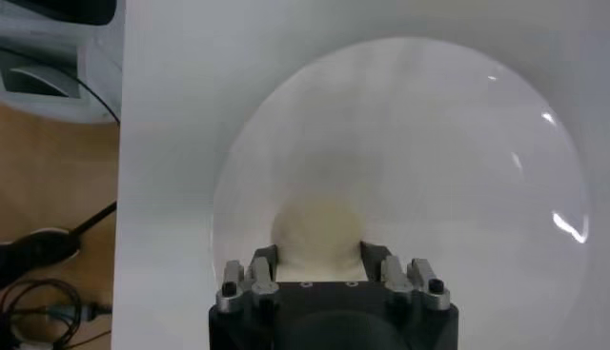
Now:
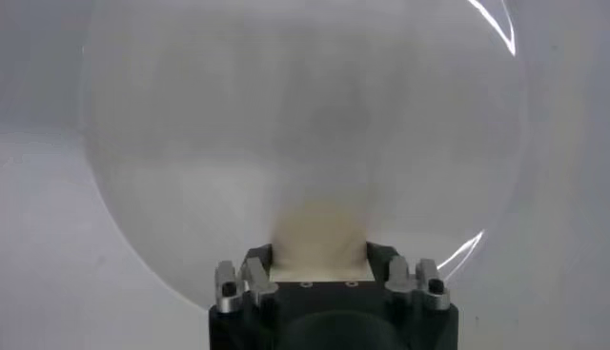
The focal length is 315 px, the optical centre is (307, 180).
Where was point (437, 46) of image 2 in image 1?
[504, 171]
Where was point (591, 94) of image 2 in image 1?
out of view
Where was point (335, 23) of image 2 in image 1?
[416, 153]
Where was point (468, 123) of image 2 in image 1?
[531, 238]
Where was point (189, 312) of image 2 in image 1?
out of view
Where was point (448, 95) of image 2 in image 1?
[513, 213]
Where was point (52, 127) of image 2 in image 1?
[182, 235]
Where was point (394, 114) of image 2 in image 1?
[463, 228]
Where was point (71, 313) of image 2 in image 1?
out of view
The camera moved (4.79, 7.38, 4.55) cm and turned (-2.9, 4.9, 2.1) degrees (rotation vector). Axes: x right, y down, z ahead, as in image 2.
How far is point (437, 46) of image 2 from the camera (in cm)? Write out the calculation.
Same point in image 1: (504, 171)
Lens distortion: small
Corrected for the turn = (504, 171) rotated by (2.9, -4.9, -2.1) degrees = (468, 149)
Shift in y = 149 - 46 = 103 px
Pixels from centre = 149 - 180 = -31 px
Depth = (focal length × move down - pixels from centre × move ahead) / shift = (315 × 7.38 - (-31) × 4.55) / 103 = (2324.7 - (-141.05)) / 103 = 2465.75 / 103 = 23.9 cm
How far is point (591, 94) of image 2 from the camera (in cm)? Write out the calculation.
Same point in image 1: out of view, so can't triangulate
Estimated depth ≈ 27.4 cm
